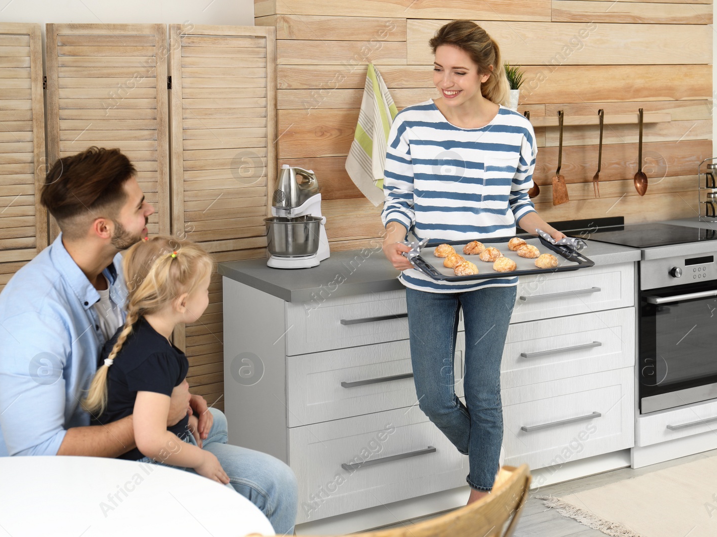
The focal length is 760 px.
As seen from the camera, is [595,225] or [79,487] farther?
[595,225]

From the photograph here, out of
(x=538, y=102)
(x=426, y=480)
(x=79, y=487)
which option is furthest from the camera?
(x=538, y=102)

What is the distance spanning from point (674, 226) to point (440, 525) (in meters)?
2.72

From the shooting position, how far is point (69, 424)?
4.77ft

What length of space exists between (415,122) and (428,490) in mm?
1170

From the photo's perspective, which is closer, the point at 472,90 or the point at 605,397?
the point at 472,90

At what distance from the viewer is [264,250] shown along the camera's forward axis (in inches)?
102

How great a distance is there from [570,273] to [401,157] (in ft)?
2.62

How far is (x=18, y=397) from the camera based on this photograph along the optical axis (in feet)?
4.27

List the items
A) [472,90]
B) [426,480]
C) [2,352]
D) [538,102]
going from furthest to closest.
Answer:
[538,102] → [426,480] → [472,90] → [2,352]

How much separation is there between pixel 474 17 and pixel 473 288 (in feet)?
4.08

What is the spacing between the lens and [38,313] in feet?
4.56

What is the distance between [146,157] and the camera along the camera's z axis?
7.72ft

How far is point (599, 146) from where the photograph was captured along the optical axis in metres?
3.14

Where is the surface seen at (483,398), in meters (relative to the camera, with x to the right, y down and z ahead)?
(0.36, 0.37, 2.17)

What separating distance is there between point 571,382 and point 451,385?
27.5 inches

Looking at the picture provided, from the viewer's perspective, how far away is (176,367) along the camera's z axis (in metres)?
1.44

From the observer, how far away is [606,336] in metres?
2.70

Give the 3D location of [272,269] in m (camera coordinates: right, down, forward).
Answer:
(-0.27, 0.00, 2.41)

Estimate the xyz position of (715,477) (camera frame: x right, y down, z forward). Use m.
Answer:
(1.28, 0.75, 2.73)

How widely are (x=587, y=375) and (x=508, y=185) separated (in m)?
0.89

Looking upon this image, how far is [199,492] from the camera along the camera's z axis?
3.35 ft

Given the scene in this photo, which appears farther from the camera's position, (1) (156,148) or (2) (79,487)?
(1) (156,148)
